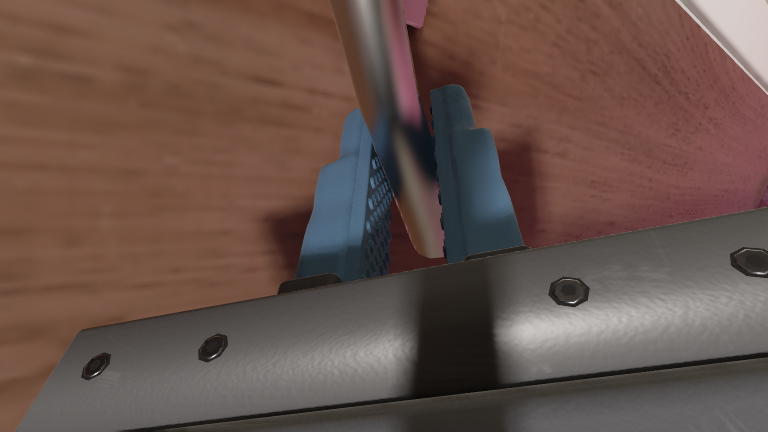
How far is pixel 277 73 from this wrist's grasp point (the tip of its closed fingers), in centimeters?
4.8

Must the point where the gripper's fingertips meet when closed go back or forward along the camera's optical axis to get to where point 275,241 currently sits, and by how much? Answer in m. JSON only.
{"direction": "forward", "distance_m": 0.029}

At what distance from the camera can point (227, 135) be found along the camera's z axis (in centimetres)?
15.1

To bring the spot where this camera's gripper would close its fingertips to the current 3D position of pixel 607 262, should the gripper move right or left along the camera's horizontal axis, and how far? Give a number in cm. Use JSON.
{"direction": "right", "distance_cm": 2.0}

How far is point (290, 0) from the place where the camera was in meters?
0.150

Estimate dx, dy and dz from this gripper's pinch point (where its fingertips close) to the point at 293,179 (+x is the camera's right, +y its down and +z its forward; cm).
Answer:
(-4.2, 1.6, 2.4)

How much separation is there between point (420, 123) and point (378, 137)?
0.011 m

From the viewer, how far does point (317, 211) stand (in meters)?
0.110

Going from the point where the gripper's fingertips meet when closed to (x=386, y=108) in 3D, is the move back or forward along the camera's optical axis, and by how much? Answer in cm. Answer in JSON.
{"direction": "back", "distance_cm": 4.1}

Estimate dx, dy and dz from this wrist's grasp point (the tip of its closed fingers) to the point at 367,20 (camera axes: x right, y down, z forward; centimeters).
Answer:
(-1.2, -1.1, -5.3)

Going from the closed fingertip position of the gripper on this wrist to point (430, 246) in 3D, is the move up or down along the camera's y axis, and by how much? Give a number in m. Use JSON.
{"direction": "down", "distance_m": 0.039}

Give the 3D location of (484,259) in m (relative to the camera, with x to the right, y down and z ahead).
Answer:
(0.014, 0.006, 0.066)

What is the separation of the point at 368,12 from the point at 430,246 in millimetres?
75

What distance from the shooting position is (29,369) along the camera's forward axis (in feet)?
0.449

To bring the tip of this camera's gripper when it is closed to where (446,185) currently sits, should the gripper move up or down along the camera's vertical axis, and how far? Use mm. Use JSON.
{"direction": "down", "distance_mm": 23}

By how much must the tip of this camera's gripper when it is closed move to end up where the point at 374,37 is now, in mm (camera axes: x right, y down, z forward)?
(-10, -8, -51)

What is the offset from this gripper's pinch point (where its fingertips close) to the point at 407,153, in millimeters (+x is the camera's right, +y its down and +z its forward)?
(-2, 14, -32)

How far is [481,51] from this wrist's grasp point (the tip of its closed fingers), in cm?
9.0

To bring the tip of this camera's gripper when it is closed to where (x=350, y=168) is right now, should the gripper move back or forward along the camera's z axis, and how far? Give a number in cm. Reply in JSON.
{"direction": "back", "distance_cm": 3.1}
